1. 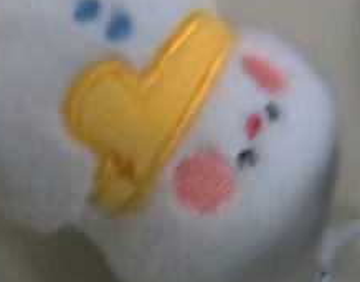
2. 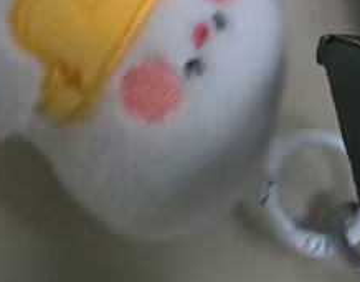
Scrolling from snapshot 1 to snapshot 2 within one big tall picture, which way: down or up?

down

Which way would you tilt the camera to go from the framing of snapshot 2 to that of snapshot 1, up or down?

up

